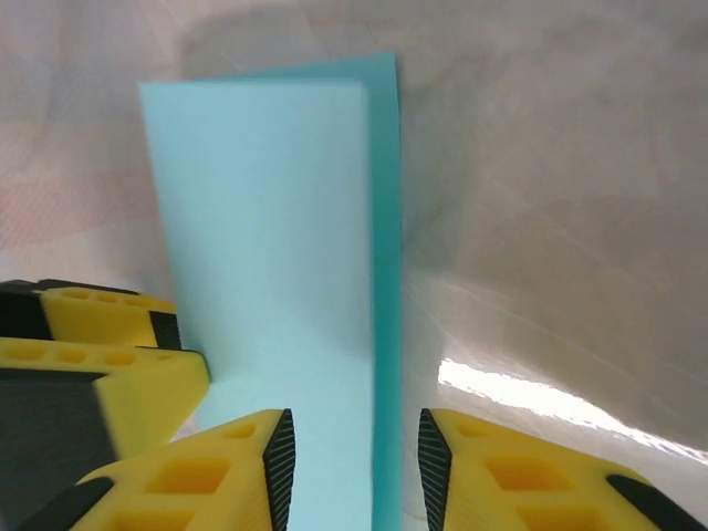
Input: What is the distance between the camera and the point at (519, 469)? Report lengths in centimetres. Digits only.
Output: 6.9
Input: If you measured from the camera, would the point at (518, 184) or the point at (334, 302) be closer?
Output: point at (518, 184)
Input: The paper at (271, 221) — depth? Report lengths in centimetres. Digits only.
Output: 12.8
